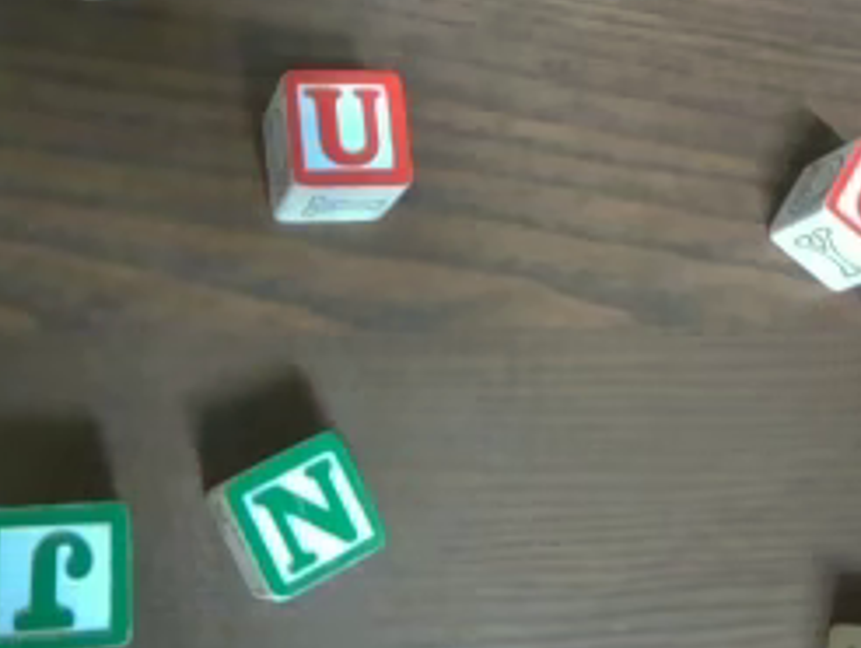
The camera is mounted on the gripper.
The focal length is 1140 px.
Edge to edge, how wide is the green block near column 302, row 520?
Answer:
1.3 inches
